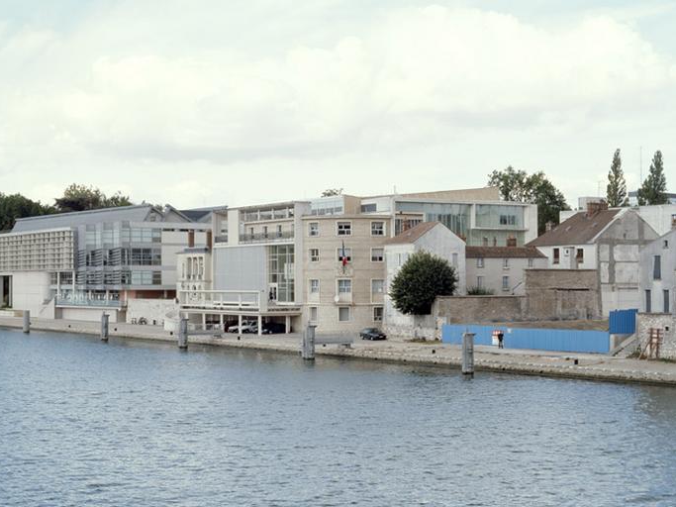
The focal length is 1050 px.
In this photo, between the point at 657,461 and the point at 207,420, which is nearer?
the point at 657,461

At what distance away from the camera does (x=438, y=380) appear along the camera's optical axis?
74696 millimetres

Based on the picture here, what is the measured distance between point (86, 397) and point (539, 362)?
106 feet

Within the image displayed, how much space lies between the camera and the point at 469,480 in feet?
152

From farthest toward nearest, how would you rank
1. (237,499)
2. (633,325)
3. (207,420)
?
(633,325) → (207,420) → (237,499)

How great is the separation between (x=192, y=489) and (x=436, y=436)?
15328 mm

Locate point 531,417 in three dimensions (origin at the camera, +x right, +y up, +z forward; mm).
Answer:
(11024, -9310, 59544)

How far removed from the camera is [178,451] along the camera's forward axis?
5321 centimetres

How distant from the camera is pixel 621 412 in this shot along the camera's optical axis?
59.8 meters

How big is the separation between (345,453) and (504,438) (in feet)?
28.5

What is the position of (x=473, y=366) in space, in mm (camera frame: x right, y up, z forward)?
(10031, -8385, 77473)

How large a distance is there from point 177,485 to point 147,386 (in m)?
31.0

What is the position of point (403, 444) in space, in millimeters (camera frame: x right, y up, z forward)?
(3361, -9804, 53847)

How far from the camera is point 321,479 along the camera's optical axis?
154 feet

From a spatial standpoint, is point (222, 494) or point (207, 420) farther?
point (207, 420)

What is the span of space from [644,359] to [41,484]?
4465 centimetres

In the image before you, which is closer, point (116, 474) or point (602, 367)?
point (116, 474)

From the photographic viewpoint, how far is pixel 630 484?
44996mm

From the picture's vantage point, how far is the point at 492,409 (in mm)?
62340

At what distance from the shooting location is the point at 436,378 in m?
75.8

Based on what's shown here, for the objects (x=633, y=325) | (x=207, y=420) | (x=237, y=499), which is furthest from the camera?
(x=633, y=325)

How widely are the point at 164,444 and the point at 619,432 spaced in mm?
23827

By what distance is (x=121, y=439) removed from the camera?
5645 cm
